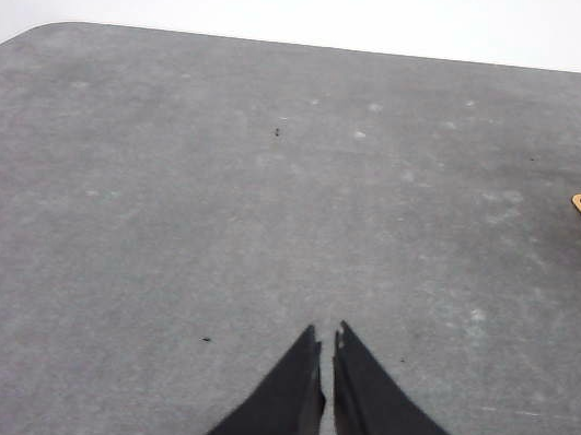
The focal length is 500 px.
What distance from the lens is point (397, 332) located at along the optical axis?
0.881ft

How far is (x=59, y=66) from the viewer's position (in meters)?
0.572

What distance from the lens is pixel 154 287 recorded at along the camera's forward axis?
290 mm

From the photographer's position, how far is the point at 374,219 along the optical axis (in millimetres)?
357

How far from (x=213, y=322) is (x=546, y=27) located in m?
0.620

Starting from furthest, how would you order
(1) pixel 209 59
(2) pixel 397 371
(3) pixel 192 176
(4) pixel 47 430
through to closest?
(1) pixel 209 59
(3) pixel 192 176
(2) pixel 397 371
(4) pixel 47 430

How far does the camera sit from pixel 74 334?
0.260 m

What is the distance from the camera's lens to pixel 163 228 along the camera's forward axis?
1.098 feet

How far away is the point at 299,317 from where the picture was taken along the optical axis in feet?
0.901

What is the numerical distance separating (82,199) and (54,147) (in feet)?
0.288

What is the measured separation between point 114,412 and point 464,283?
207 mm

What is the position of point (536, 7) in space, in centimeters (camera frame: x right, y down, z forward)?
(32.2, -27.6, 63.4)

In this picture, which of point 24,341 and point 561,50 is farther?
point 561,50

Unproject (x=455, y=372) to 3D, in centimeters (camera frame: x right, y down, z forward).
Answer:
(8.4, 7.9, 24.8)

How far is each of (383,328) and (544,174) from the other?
254 millimetres

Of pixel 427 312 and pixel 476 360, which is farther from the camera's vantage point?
pixel 427 312

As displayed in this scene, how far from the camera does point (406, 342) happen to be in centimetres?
26.3

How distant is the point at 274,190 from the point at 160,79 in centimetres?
25.5

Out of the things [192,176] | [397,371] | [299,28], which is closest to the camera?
[397,371]

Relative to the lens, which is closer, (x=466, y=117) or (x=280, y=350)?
(x=280, y=350)

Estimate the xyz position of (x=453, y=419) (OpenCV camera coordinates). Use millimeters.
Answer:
(76, 94, 227)

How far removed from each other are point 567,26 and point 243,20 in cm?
43.4

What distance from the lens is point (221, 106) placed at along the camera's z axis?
1.661 feet
